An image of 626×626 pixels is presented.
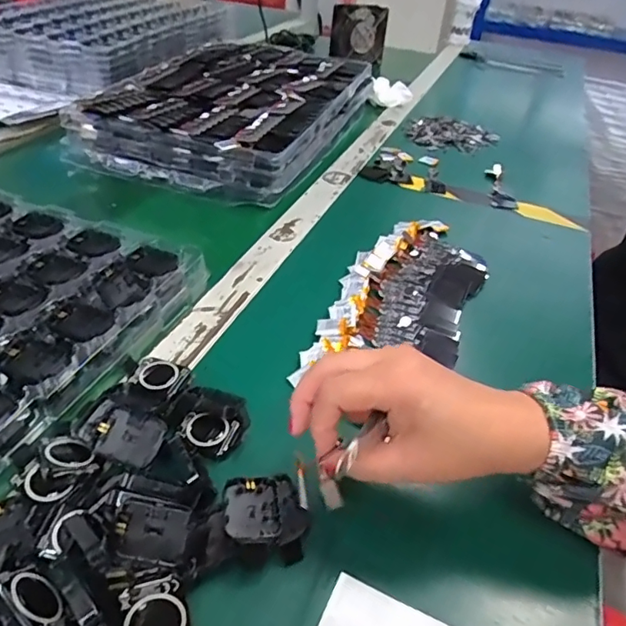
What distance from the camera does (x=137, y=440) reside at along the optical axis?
13.31 inches

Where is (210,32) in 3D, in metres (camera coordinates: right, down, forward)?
(-0.216, -0.589, 1.121)

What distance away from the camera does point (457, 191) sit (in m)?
0.705

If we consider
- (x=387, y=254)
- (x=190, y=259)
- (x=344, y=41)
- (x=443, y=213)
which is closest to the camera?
(x=190, y=259)

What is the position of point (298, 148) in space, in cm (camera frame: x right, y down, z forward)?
(-1.9, -20.8, 67.7)

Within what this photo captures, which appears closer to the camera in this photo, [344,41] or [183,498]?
[183,498]

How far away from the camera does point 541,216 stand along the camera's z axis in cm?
66.9

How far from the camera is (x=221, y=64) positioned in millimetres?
847

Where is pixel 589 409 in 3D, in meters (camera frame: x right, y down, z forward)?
(0.152, 0.053, 0.293)

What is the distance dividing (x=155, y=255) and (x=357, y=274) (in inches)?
7.37

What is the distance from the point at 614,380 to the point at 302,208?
0.466 m

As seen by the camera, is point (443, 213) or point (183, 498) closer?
point (183, 498)

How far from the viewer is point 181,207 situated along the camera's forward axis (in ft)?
2.260

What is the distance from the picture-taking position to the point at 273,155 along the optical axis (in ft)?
2.038

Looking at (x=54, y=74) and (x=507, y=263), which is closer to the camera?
(x=507, y=263)

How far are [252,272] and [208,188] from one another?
0.606ft

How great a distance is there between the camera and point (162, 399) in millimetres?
381

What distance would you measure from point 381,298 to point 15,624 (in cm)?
35.9

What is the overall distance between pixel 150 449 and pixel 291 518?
0.324 feet

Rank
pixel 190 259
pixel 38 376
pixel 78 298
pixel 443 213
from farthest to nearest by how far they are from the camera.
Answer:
pixel 443 213, pixel 190 259, pixel 78 298, pixel 38 376

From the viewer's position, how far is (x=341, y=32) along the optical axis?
1.210 m

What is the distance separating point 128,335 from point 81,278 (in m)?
0.073

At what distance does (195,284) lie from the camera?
0.495 meters
